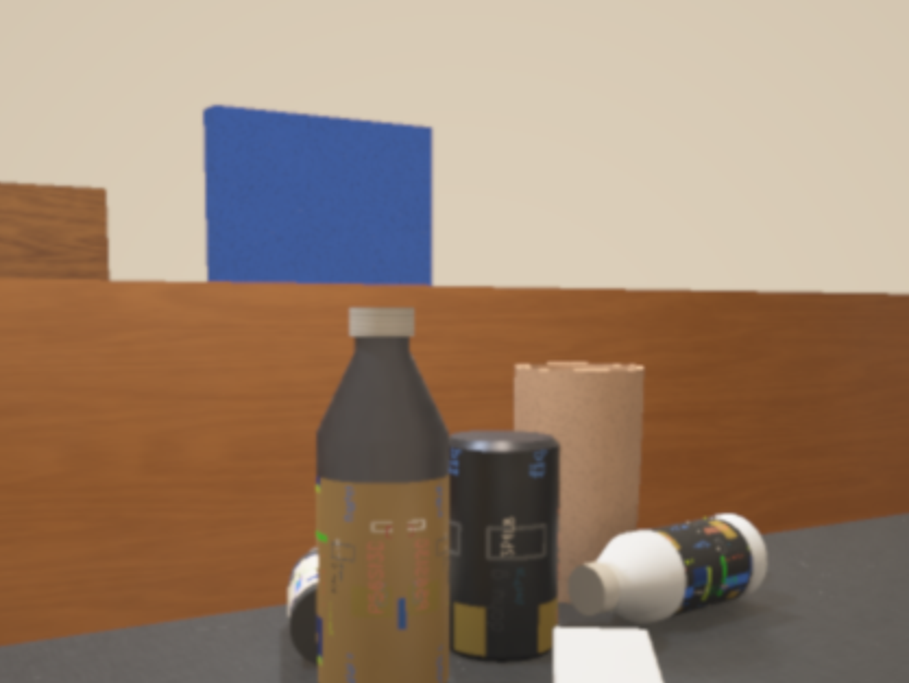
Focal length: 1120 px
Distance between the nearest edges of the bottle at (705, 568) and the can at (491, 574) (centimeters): 2.0 cm
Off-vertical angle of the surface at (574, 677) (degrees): 90 deg
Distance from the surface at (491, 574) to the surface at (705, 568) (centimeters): 16.0 cm
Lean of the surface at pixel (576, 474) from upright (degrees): 1 deg
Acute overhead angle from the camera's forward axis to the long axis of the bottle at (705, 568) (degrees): 49 deg
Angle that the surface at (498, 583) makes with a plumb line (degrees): 0 deg
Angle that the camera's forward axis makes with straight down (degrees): 88 deg
